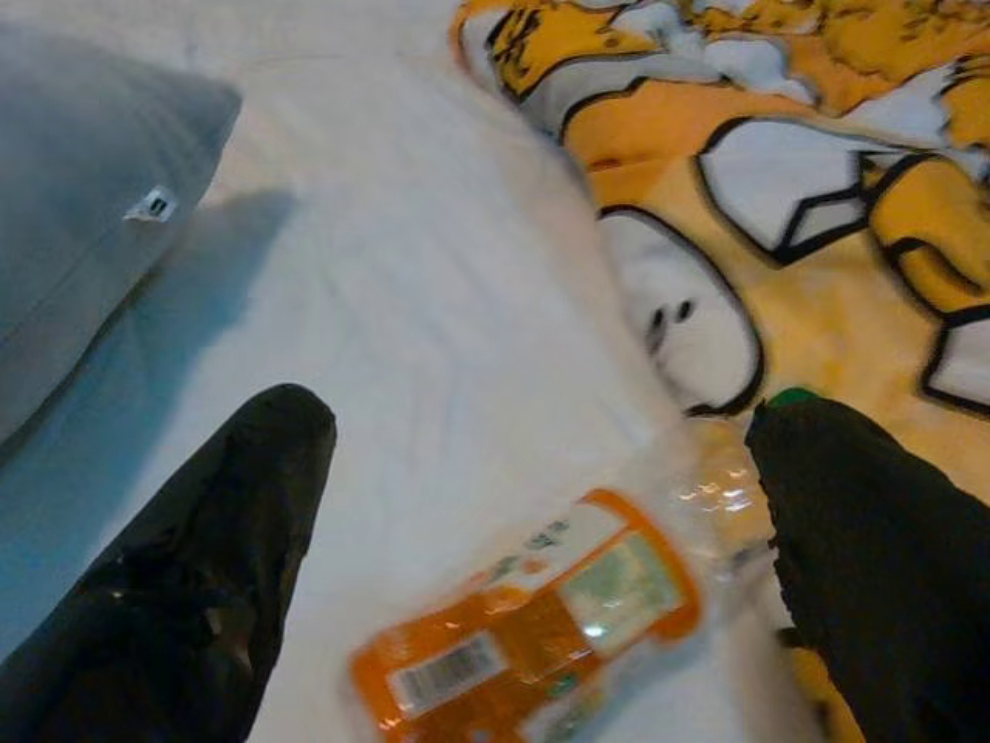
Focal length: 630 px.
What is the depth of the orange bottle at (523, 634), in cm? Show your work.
Physical size ≈ 3.9 cm
Edge pixels: (483, 573), (565, 697)
Size in the image = √((565 − 483)² + (697 − 573)²) = 149 px
Distance from the camera = focal length × physical size / size in the image = 630 × 3.9 / 149 = 16.5 cm
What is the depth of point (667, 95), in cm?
32.2
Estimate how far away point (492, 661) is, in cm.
16.7
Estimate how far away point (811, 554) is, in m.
0.084
